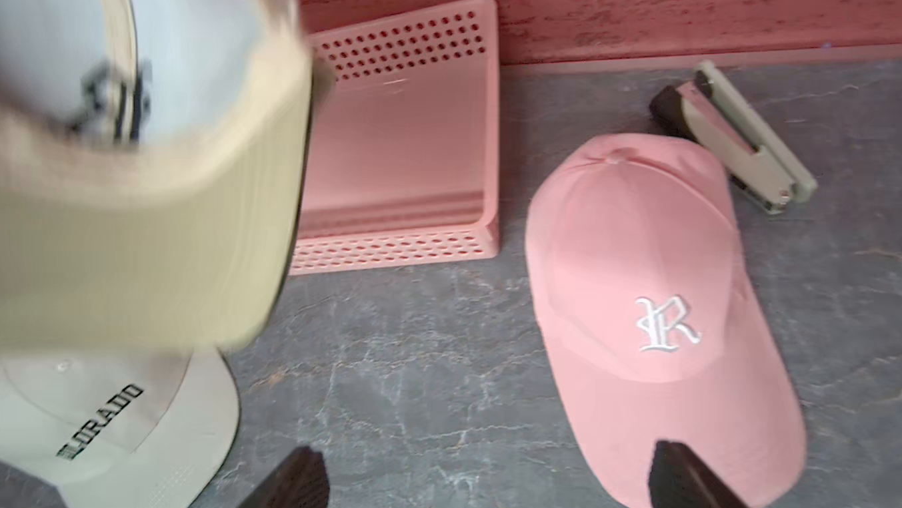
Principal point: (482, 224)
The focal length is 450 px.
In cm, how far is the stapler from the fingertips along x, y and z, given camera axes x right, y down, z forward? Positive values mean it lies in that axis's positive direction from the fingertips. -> (22.9, -11.0, 29.8)
